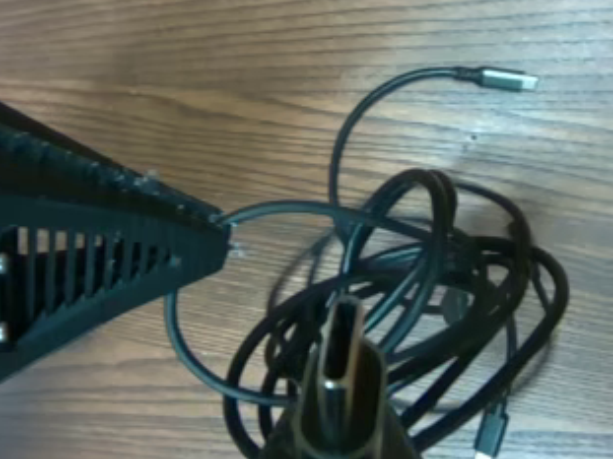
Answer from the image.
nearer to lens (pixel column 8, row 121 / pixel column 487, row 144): Pixel column 8, row 121.
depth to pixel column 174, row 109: 0.396 m.
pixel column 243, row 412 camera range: 0.407 m.
